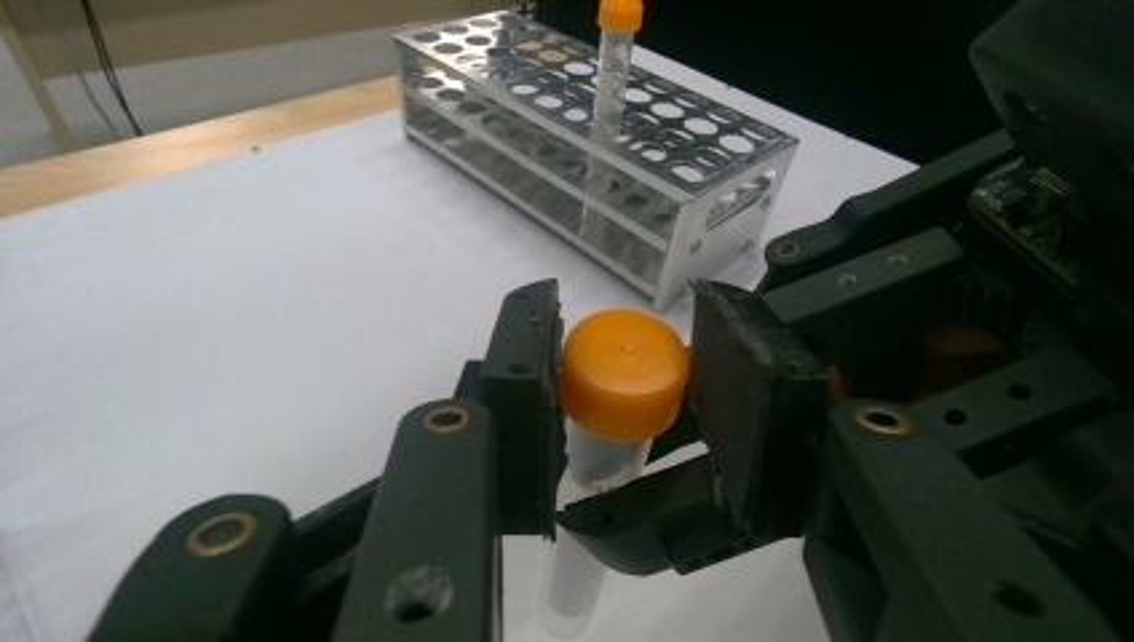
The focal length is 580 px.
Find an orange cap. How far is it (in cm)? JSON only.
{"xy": [624, 375], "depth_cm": 9.7}
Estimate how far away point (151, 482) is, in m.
0.219
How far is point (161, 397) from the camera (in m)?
0.247
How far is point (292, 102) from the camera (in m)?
0.488
